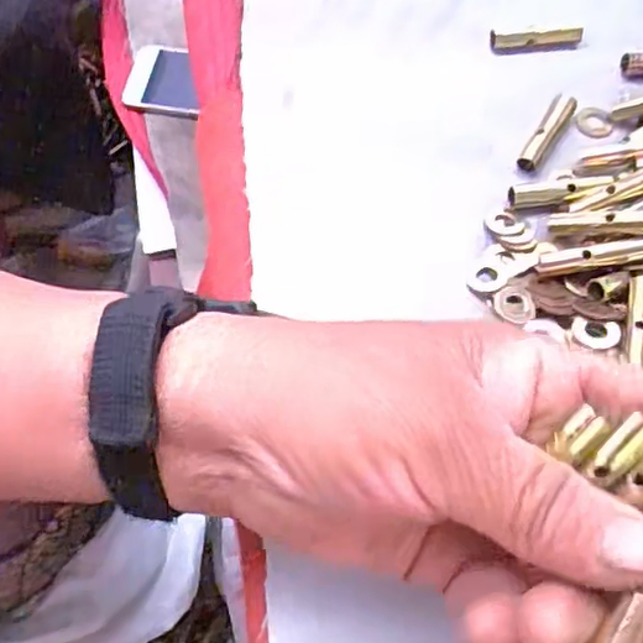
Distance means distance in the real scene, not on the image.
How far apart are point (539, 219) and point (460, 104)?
0.069m

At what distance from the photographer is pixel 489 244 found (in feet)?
1.025

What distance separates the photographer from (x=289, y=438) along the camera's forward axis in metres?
0.183

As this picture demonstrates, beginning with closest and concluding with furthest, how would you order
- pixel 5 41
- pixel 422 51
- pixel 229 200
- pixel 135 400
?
1. pixel 135 400
2. pixel 229 200
3. pixel 422 51
4. pixel 5 41

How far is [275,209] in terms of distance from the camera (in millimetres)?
318

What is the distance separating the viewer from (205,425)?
19.5 cm

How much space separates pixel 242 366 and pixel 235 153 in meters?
0.164

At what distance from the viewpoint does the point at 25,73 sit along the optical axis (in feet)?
2.421

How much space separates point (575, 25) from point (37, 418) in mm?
315

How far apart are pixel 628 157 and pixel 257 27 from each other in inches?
6.99

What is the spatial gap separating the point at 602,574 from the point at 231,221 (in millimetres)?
203

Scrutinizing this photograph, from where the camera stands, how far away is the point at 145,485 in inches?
8.75

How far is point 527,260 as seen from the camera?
307 millimetres

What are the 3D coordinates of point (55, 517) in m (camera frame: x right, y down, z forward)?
(-0.118, 0.087, 0.326)

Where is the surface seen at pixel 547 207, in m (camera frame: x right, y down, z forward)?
(0.095, -0.048, 0.318)

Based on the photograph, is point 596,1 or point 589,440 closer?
point 589,440

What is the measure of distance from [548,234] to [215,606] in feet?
1.236

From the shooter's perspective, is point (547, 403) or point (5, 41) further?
point (5, 41)

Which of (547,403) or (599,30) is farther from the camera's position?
(599,30)

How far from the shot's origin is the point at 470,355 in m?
0.194

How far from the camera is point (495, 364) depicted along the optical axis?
0.638 ft

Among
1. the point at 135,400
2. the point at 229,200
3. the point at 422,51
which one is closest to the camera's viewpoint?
the point at 135,400

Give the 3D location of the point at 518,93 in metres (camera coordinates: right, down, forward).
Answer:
(0.092, -0.107, 0.352)
